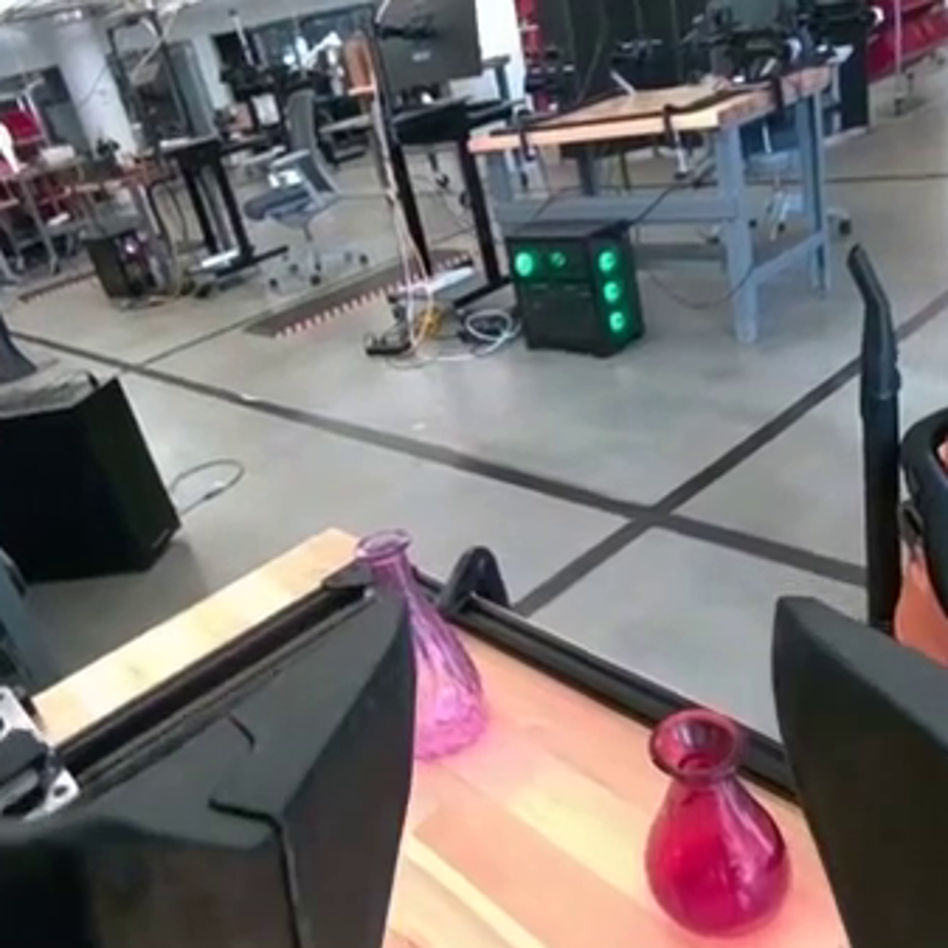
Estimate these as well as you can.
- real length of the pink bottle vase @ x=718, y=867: 107 millimeters
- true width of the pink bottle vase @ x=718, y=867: 56 millimeters
